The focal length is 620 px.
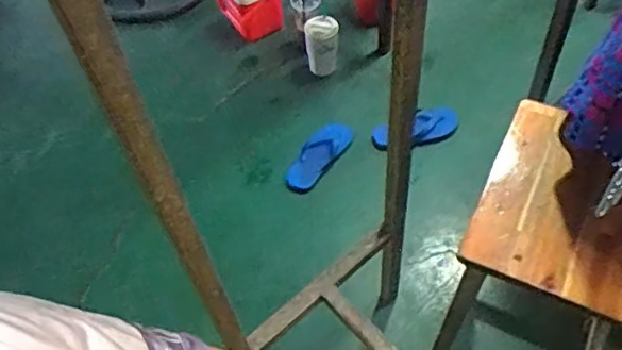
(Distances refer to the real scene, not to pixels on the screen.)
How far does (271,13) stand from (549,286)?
1291 mm

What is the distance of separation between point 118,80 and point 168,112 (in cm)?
146.8

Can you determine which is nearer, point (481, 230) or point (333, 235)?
point (481, 230)

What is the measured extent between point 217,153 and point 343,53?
465mm

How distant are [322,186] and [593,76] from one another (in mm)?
880

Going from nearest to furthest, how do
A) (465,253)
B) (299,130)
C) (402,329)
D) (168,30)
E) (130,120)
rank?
(130,120) → (465,253) → (402,329) → (299,130) → (168,30)

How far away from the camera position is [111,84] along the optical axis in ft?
1.674

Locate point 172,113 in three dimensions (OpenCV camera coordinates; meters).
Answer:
(-0.430, -0.192, 1.943)

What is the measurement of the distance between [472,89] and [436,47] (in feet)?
0.793

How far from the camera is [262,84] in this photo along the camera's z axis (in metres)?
1.904

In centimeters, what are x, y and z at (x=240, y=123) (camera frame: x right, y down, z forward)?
(-20.4, -14.9, 181.5)

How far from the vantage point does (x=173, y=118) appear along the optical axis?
1.943 m

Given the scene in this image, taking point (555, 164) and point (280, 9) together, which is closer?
point (555, 164)

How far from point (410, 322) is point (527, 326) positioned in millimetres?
253

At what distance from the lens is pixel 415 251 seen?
1.521 meters

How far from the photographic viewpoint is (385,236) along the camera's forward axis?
3.803ft

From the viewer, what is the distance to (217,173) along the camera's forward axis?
1.690 meters

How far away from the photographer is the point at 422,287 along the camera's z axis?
4.768 feet

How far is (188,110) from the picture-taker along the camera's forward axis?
1.940 metres

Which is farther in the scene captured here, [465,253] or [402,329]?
[402,329]

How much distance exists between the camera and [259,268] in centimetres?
142.6

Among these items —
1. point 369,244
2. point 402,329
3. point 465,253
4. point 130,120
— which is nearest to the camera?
point 130,120

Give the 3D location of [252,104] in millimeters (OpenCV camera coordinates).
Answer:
(-173, -208, 1843)
